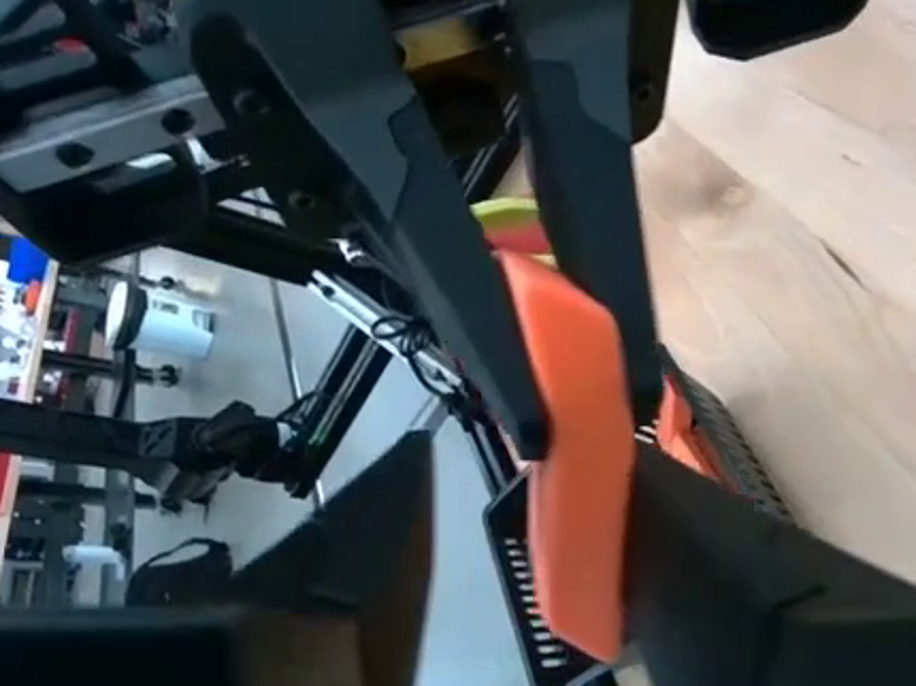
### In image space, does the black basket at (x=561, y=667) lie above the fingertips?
No.

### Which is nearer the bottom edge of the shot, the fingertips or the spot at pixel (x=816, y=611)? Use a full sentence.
The spot at pixel (x=816, y=611) is nearer the bottom of the shot than the fingertips.

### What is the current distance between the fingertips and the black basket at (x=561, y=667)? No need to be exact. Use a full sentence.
The separation between the fingertips and the black basket at (x=561, y=667) measures 0.28 m.

